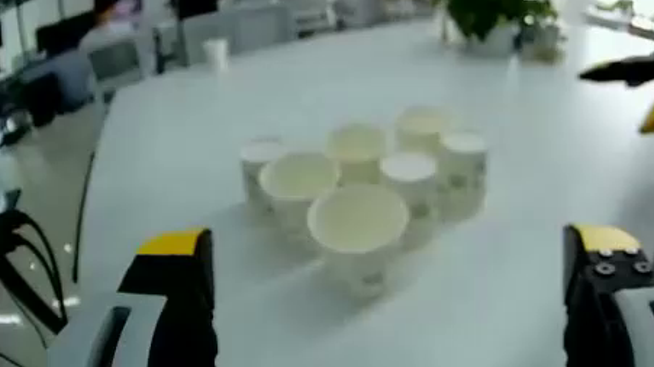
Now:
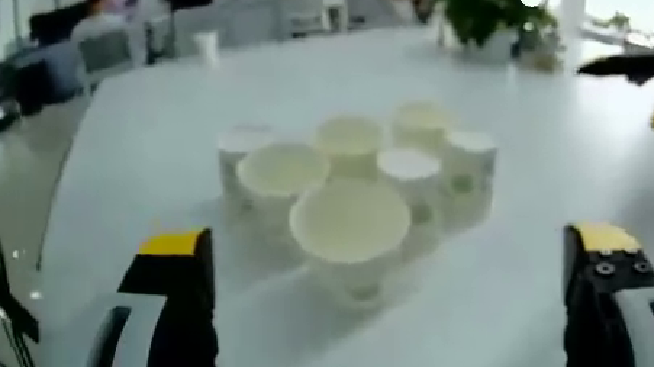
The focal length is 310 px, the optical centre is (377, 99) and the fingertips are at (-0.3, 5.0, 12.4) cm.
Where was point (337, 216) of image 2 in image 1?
[347, 216]
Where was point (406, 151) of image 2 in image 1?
[406, 155]
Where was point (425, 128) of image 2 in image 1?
[423, 133]
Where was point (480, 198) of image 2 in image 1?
[474, 195]
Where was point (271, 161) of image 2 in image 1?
[289, 169]
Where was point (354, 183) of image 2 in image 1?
[361, 186]
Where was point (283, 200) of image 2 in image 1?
[300, 204]
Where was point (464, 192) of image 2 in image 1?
[459, 188]
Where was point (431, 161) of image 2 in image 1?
[428, 164]
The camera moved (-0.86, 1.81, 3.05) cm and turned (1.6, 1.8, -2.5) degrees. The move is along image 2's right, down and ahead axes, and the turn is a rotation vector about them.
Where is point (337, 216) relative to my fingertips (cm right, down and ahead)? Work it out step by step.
In image 1: (347, 216)
Lens distortion: small
With the camera's turn undone = (347, 216) rotated by (-1.6, -1.8, 2.5) degrees = (331, 225)
Disparity in y = 225 - 216 = 9 px, too small to triangulate
Estimated depth ≈ 18.2 cm
Right of the camera ≈ -2.5 cm
Down from the camera ≈ 7.3 cm
Offset = (right, down, depth) - fingertips = (-2.5, 7.3, 18.2) - (-0.3, 5.0, 12.4) = (-2.2, 2.3, 5.8) cm
Is that point where the fingertips would close? no
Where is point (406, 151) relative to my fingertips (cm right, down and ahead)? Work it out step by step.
In image 1: (406, 155)
Lens distortion: small
With the camera's turn undone = (406, 155) rotated by (-1.6, -1.8, 2.5) degrees = (394, 165)
Disparity in y = 165 - 151 = 14 px
Pixels from centre = 165 - 99 = 66 px
Depth = (focal length × move down - pixels from centre × move ahead) / disparity = (310 × 1.81 - 66 × 3.05) / 14 = (561.1 - 201.3) / 14 = 359.8 / 14 = 25.7 cm
Right of the camera = (x - centre x) × depth / focal length = (406 - 377) × 25.7 / 310 = 2.4 cm
Down from the camera = (y - centre y) × depth / focal length = (151 - 99) × 25.7 / 310 = 4.3 cm
Offset = (right, down, depth) - fingertips = (2.4, 4.3, 25.7) - (-0.3, 5.0, 12.4) = (2.7, -0.7, 13.3) cm
Is that point where the fingertips would close? no
